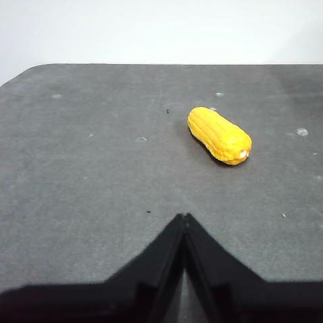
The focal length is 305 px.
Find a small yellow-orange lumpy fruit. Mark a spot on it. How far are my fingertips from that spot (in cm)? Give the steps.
Where the fingertips would meet: at (185, 235), depth ≈ 12.3 cm
Small yellow-orange lumpy fruit: at (218, 135), depth ≈ 36.8 cm
Ahead = object depth − fingertip depth = 36.8 − 12.3 = 24.5 cm
Right of the fingertips ≈ 4.2 cm
Down from the fingertips ≈ -6.1 cm
Distance = √(ahead² + right² + down²) = √(24.5² + 4.2² + (-6.1)²) = 25.6 cm
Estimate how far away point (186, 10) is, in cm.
67.3
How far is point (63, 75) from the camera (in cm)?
67.1
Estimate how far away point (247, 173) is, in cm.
36.1
